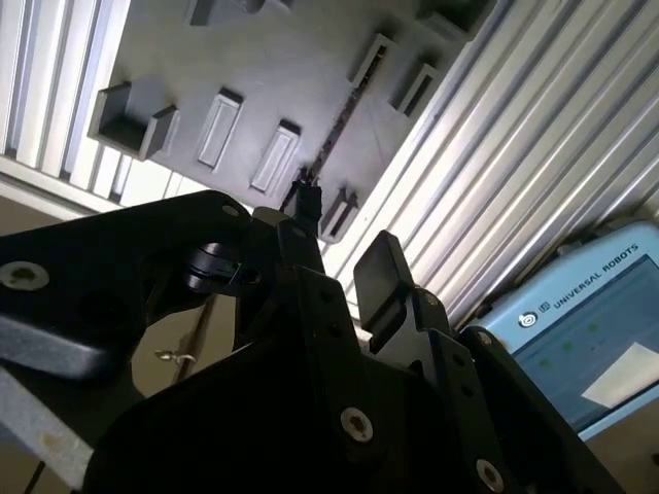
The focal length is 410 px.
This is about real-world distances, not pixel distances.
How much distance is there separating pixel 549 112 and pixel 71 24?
1.139ft

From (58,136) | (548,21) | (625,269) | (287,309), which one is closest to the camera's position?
(287,309)

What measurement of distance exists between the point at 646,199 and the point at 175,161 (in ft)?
1.287

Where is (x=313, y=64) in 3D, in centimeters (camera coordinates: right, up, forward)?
(-1.0, 12.6, 28.1)

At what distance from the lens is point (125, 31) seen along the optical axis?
269 millimetres

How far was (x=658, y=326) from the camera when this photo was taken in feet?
1.242

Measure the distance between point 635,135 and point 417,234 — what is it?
186 millimetres

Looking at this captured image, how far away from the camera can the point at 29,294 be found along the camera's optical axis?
0.062m

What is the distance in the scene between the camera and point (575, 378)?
405mm

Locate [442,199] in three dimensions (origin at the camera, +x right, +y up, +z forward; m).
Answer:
(0.096, 0.040, 0.342)

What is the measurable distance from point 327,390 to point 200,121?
275 millimetres

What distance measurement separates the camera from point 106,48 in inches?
10.97

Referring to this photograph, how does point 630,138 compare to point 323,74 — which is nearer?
point 323,74

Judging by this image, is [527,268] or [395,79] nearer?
[395,79]

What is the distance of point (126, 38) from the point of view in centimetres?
27.1

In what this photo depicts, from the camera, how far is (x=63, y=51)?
27.9cm

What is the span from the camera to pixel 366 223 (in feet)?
1.153

